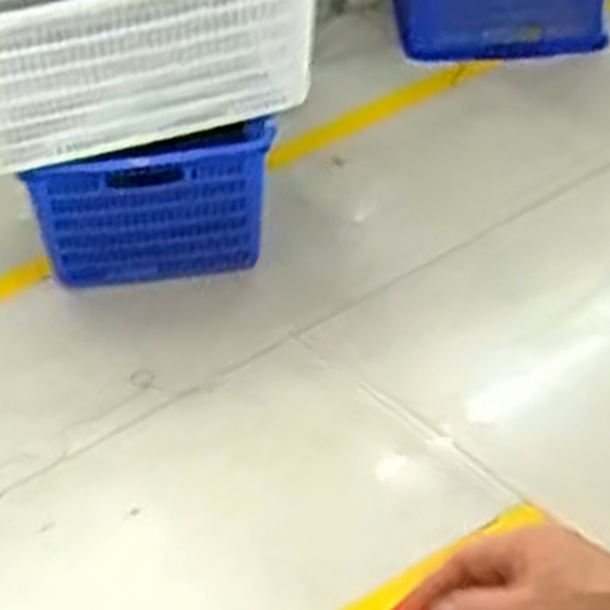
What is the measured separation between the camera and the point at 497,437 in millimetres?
1640

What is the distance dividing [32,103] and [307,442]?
0.59 meters

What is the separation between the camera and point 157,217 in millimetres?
1694

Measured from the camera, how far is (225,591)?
4.488 feet

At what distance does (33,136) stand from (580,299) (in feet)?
2.68

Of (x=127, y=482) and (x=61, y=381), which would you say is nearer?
(x=127, y=482)

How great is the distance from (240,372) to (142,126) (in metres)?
0.37

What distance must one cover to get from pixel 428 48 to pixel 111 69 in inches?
36.36

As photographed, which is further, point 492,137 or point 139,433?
point 492,137

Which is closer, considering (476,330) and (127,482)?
(127,482)

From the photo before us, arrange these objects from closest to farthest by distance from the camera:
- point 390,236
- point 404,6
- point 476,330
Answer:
point 476,330, point 390,236, point 404,6

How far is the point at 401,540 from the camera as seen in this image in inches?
54.25

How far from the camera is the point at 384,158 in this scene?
2.01 meters

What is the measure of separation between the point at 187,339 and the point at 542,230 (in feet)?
1.87

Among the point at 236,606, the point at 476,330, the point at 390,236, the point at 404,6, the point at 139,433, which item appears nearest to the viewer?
the point at 236,606

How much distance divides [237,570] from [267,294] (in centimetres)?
49.6

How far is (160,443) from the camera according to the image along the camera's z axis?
150.0 cm

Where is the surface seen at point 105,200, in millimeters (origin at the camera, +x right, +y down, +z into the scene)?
(-289, -150, 1665)

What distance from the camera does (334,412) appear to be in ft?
5.08

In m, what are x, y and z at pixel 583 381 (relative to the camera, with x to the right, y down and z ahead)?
(0.386, 0.110, 1.653)

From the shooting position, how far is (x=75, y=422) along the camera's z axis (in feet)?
5.02

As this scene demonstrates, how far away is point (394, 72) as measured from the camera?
2.43 metres

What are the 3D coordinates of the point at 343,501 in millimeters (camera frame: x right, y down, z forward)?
(49, 246, 1427)
